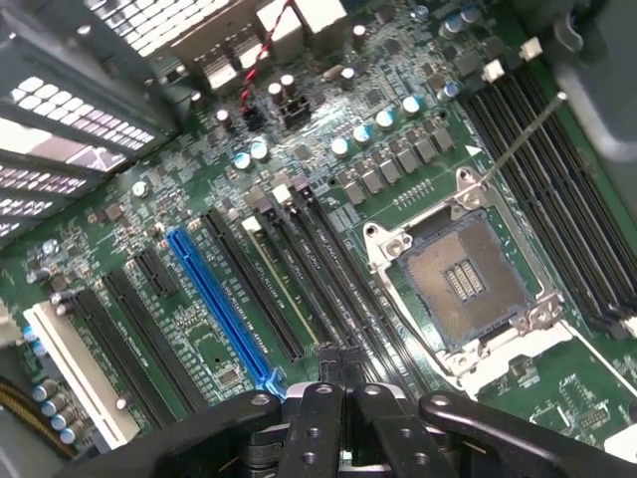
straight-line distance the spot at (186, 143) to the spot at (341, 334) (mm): 130
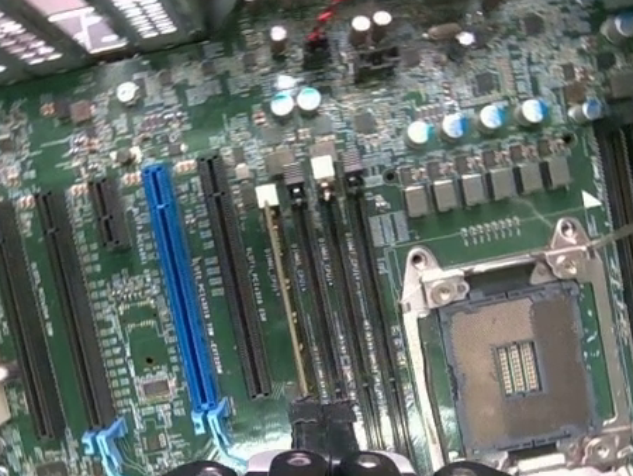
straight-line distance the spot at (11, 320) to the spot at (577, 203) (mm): 213
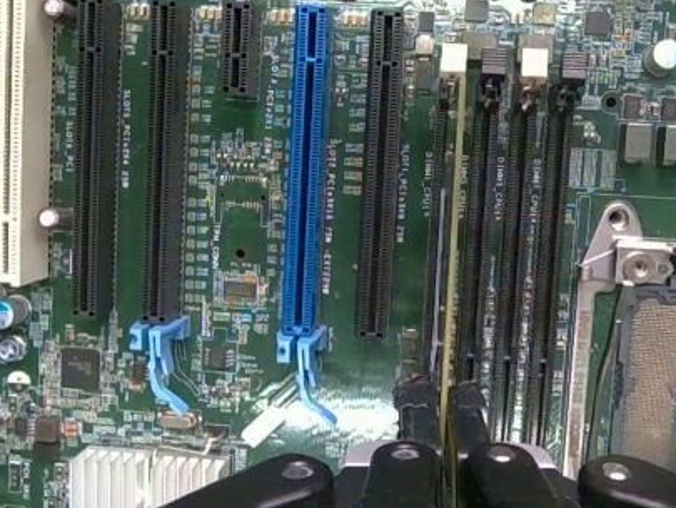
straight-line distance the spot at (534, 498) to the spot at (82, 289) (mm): 144
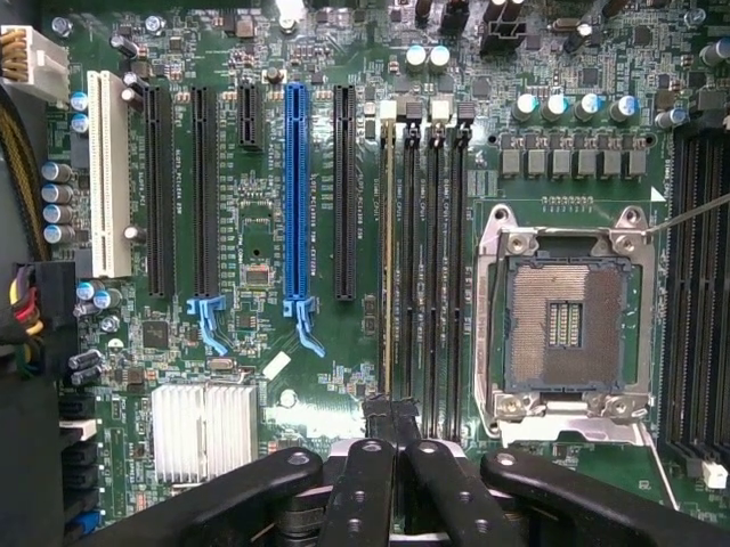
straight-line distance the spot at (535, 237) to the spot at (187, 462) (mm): 182
